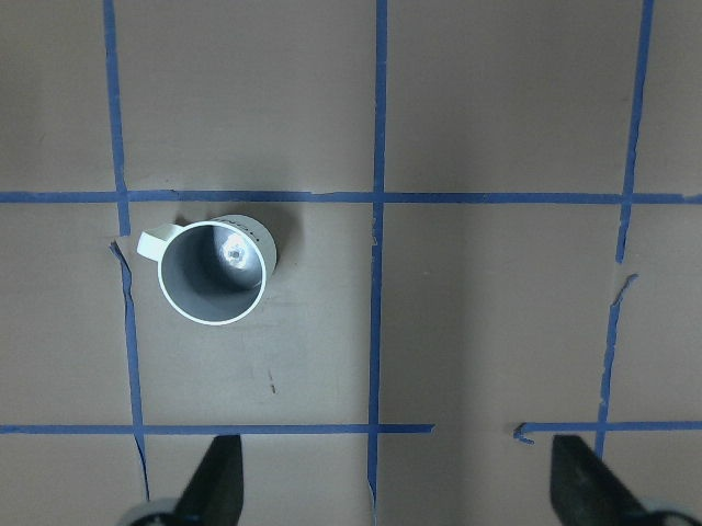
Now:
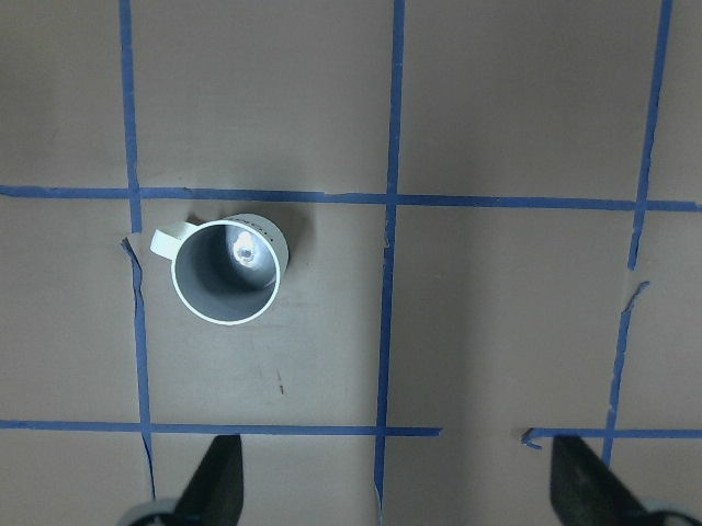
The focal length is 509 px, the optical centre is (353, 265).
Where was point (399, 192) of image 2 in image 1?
[386, 190]
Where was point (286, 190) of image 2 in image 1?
[273, 190]
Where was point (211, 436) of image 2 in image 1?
[206, 437]
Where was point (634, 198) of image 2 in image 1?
[620, 192]
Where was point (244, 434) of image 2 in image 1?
[240, 434]
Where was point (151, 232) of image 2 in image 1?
[138, 235]
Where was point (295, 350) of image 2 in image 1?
[286, 349]
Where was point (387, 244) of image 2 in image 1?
[375, 243]
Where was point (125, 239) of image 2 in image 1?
[114, 242]
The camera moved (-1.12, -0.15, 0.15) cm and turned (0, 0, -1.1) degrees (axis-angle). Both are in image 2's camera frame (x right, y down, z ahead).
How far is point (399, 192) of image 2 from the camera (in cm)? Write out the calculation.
Same point in image 1: (386, 190)
Lens distortion: small
Without the rotation = (386, 190) rotated by (0, 0, 1.1) degrees = (387, 191)
Shift in x = 387 - 399 = -12 px
Pixels from centre = 387 - 353 = 34 px
Depth = (focal length · move right - pixels from centre · move ahead) / shift = (509 · (-1.12) - 34 · 0.15) / (-12) = (-570.08 - 5.1) / (-12) = -575.18 / (-12) = 47.9 cm
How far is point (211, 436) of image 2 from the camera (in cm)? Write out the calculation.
Same point in image 1: (206, 437)
Lens distortion: small
Without the rotation = (206, 437) rotated by (0, 0, 1.1) degrees = (203, 434)
Shift in x = 203 - 211 = -8 px, too small to triangulate
Estimated depth ≈ 52.1 cm
